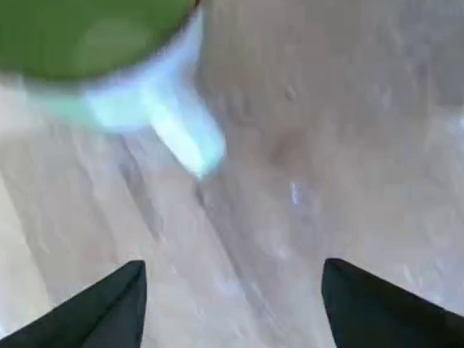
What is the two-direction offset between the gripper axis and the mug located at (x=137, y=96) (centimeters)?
left: 4.7 cm / up: 3.7 cm
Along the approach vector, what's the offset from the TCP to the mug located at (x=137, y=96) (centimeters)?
approx. 12.7 cm
